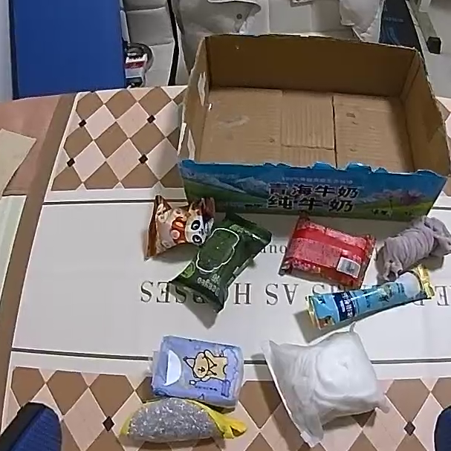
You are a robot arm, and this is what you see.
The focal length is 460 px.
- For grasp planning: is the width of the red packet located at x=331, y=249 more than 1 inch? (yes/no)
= yes
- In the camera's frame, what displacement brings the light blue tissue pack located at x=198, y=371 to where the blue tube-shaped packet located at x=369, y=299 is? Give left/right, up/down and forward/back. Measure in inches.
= right: 7.6; up: 2.9; forward: 1.5
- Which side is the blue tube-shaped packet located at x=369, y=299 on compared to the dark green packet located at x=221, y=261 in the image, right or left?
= right
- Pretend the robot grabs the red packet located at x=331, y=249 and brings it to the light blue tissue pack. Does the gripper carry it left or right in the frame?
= left
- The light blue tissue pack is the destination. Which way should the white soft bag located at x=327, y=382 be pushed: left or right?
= left
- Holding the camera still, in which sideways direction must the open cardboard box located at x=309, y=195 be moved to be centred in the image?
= left
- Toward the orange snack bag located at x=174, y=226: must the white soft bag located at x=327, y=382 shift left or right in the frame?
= left
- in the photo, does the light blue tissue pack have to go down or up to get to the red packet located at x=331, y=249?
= up
